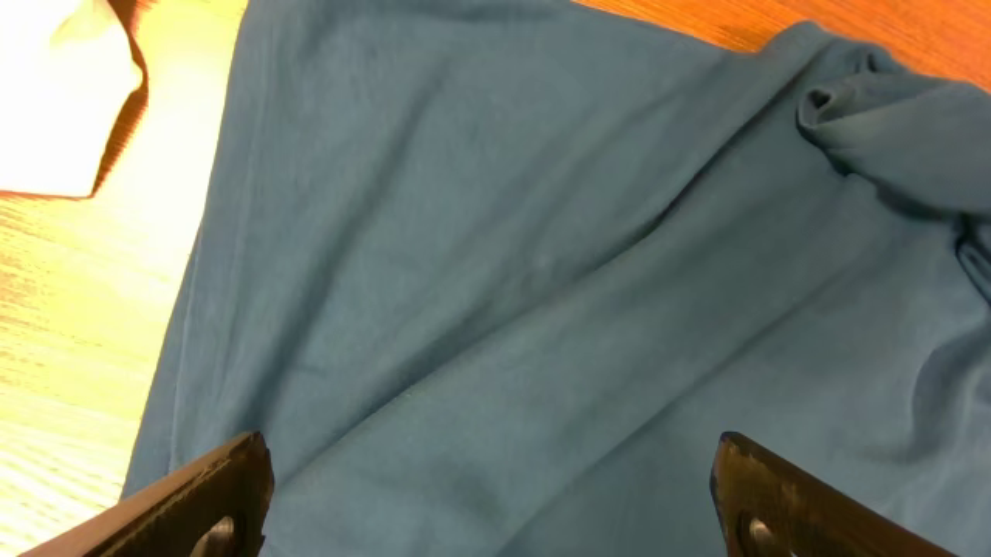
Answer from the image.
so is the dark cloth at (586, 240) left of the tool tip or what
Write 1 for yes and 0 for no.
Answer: 0
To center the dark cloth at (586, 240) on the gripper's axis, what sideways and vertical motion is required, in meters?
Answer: 0.052 right, then 0.035 down
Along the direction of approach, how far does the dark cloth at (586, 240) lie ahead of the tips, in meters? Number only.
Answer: 0.198
